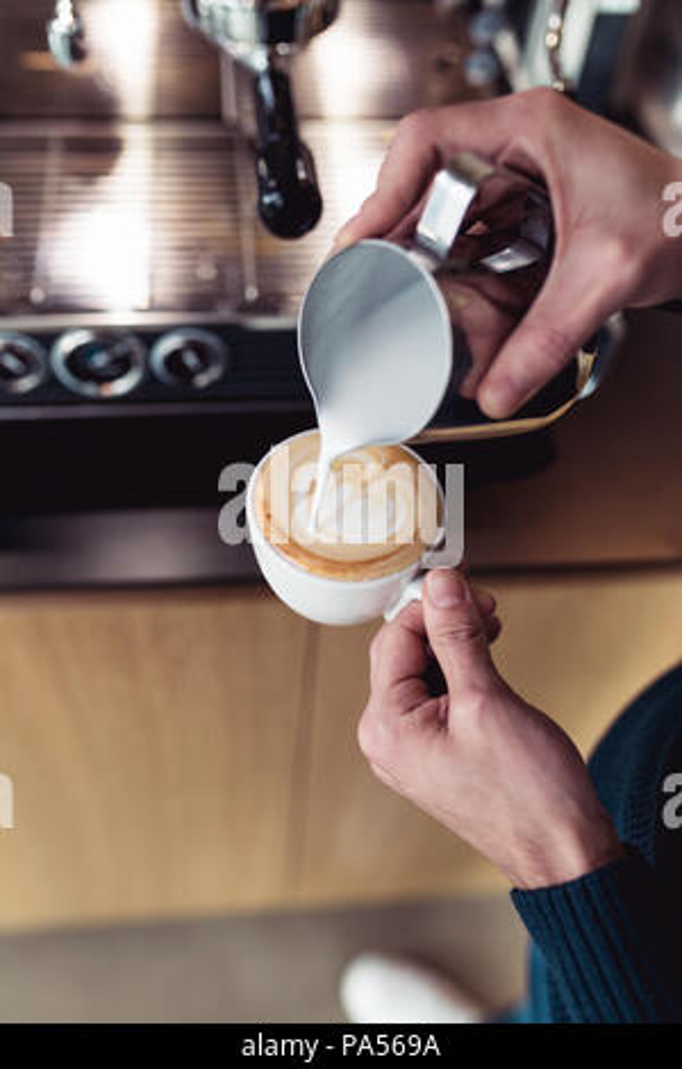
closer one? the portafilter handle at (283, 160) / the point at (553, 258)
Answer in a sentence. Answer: Of the portafilter handle at (283, 160) and the point at (553, 258), the shallower in depth is the point at (553, 258).
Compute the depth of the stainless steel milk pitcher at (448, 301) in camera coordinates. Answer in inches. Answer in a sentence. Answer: The estimated depth of the stainless steel milk pitcher at (448, 301) from the camera is 23.3 in.
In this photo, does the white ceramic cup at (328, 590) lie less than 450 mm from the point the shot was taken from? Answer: Nope
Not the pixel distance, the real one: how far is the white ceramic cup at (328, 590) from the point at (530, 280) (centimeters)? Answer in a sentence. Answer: The straight-line distance between the white ceramic cup at (328, 590) and the point at (530, 280) is 18.2 cm.
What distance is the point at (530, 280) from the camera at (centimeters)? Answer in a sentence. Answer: The camera is separated from the point at (530, 280) by 63.9 cm.
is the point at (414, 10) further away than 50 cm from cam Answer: Yep
